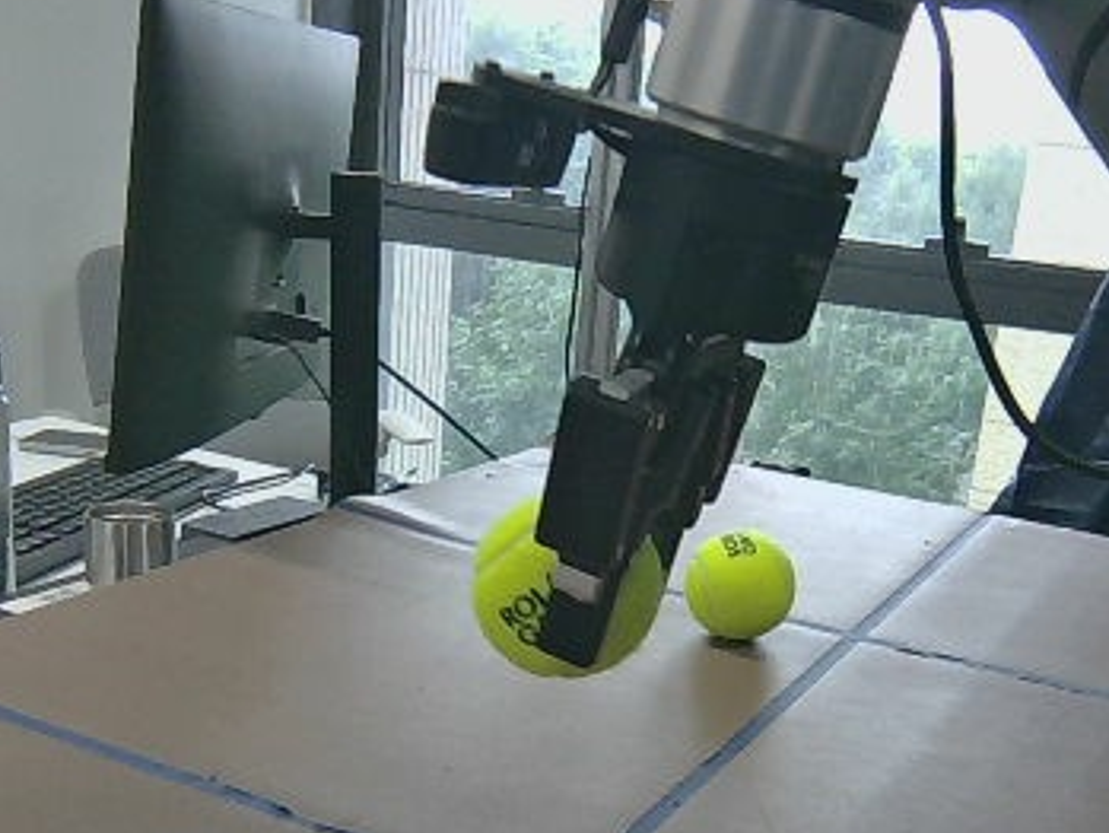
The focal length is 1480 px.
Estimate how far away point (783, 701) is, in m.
0.818
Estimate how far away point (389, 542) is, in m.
1.037
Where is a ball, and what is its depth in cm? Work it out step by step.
Location: (745, 577)
Endpoints: (740, 532), (740, 640)
Size in pixels = 640 - 532 = 108 px
True size: about 6.4 cm
Depth = focal length * true size / size in pixels = 1480 * 6.4 / 108 = 87.7 cm
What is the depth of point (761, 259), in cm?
42.4
